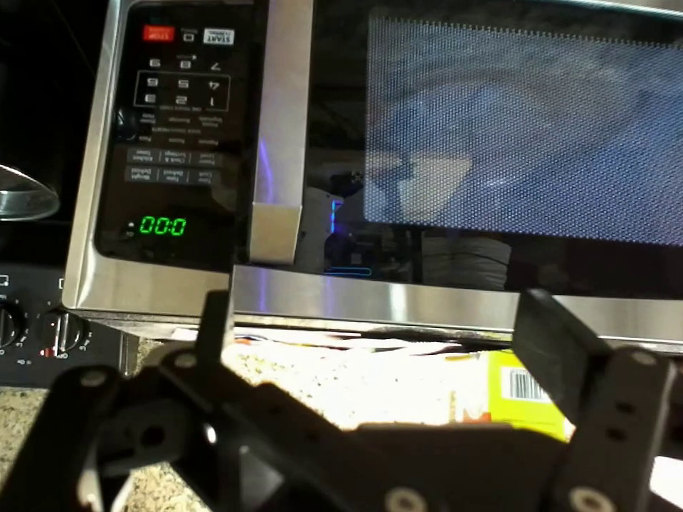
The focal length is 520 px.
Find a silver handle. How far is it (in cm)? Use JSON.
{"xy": [279, 157], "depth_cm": 26.7}
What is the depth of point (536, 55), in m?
0.342
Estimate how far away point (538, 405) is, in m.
0.350
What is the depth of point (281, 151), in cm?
26.8
